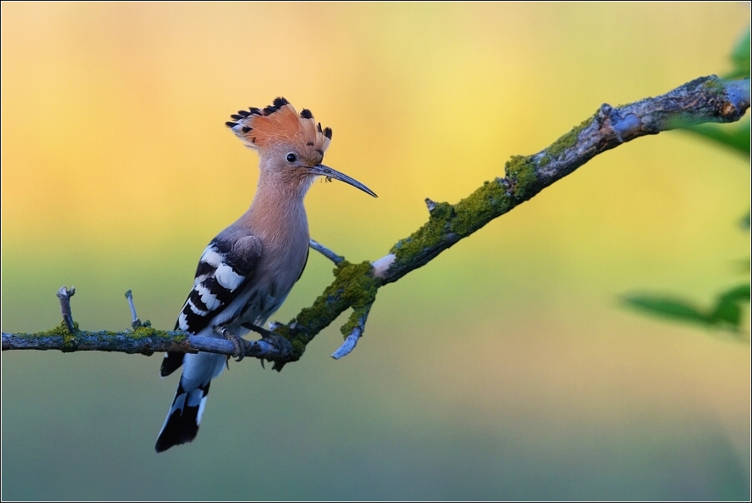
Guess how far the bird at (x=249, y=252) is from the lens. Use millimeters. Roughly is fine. 804 mm
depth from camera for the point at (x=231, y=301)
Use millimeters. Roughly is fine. 805 mm
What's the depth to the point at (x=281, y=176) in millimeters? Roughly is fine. 857 mm
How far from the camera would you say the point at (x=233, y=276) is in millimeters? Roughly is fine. 794 mm
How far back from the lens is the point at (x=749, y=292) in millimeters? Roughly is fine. 399 mm
